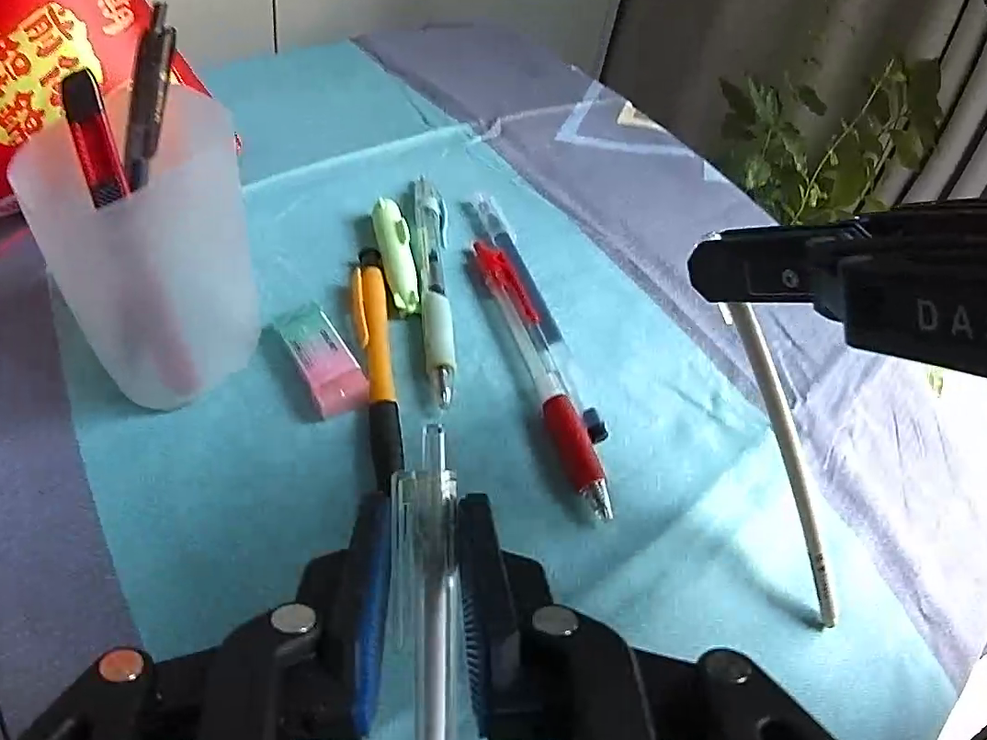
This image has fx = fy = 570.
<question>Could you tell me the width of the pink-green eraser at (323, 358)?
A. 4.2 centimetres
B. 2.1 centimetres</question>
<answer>B.</answer>
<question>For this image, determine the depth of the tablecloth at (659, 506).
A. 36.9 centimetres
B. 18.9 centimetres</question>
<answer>B.</answer>
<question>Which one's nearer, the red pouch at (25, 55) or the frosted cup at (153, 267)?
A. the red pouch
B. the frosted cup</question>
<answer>B.</answer>
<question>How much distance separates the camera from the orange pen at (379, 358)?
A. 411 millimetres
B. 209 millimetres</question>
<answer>B.</answer>
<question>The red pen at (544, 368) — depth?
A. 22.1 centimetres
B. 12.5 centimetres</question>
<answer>A.</answer>
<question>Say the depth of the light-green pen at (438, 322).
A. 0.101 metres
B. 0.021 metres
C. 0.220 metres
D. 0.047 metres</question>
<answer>C.</answer>
